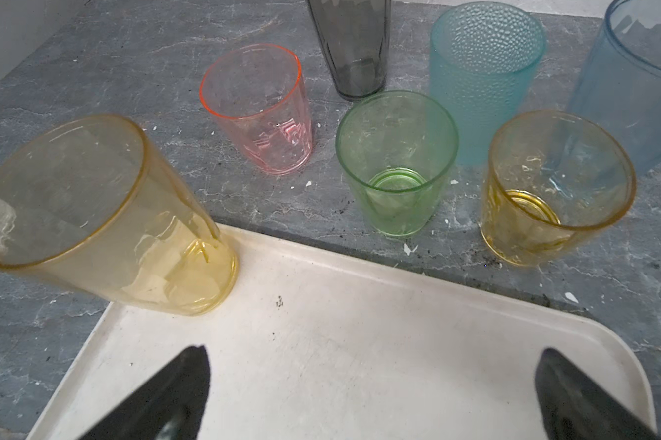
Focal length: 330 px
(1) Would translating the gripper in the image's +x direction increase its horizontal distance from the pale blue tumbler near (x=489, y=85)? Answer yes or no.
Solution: No
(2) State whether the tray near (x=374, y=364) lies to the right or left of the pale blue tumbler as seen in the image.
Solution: Left
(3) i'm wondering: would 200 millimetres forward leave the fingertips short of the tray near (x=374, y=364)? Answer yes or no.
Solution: No
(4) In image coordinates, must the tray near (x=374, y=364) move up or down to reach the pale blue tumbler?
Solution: Up
